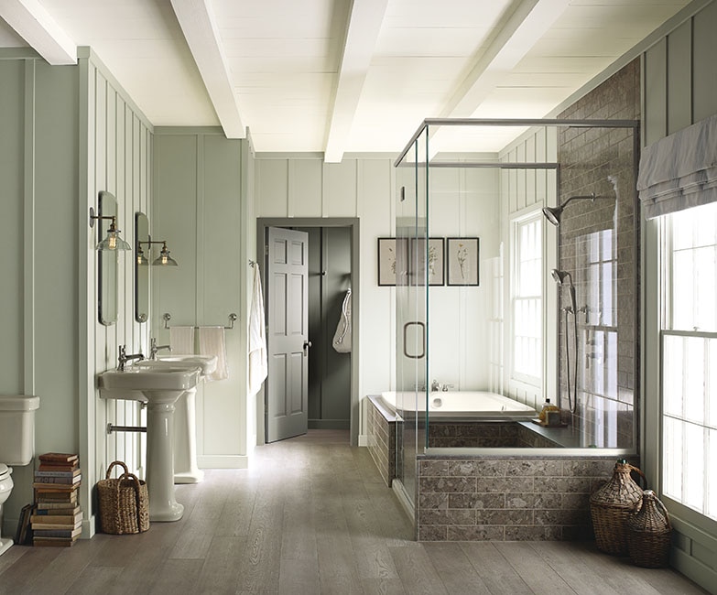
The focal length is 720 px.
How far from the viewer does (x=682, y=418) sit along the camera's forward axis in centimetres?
339

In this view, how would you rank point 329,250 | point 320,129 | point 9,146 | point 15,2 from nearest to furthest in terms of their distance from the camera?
point 15,2 < point 9,146 < point 320,129 < point 329,250

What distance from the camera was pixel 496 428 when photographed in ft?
13.4

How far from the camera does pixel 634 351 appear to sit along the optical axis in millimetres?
3750

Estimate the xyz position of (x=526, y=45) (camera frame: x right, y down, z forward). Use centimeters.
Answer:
(83, -126, 359)

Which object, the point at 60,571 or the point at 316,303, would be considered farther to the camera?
the point at 316,303

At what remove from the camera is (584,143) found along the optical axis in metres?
3.92

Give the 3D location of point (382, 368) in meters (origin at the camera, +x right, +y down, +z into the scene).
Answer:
(0.22, 0.64, 6.52)

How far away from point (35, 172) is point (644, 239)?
3246 mm

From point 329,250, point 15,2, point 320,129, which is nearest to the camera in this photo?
point 15,2

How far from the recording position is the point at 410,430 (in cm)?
415

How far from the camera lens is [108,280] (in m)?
4.27

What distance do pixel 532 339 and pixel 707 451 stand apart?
44.7 inches

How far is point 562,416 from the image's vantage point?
13.3 feet

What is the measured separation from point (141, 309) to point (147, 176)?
1.04m

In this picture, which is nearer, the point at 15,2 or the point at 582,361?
the point at 15,2

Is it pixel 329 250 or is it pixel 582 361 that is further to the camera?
pixel 329 250

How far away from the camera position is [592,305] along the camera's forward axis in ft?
13.0

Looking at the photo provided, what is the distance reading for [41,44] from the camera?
359cm

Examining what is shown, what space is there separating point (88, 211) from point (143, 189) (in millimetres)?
1391

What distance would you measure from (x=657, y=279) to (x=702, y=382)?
57 centimetres

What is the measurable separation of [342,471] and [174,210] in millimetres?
2390

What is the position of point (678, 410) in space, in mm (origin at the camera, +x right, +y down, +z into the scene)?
(1515, 536, 3416)
